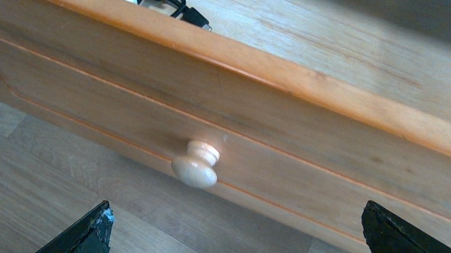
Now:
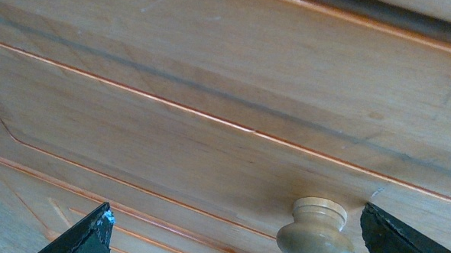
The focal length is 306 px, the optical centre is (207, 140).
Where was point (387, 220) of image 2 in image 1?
on the gripper
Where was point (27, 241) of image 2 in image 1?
hidden
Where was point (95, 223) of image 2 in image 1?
on the gripper
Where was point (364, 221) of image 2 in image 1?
on the gripper
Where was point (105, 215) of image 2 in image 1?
on the gripper
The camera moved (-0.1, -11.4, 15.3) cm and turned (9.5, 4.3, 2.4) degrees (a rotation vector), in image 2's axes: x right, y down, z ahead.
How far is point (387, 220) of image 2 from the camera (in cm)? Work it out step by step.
Match in image 1: it moves with the camera, so can't triangulate
Depth by eye ≈ 8.5 cm
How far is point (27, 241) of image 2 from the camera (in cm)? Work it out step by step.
Match in image 1: hidden, so can't triangulate
Depth by eye ≈ 40.4 cm
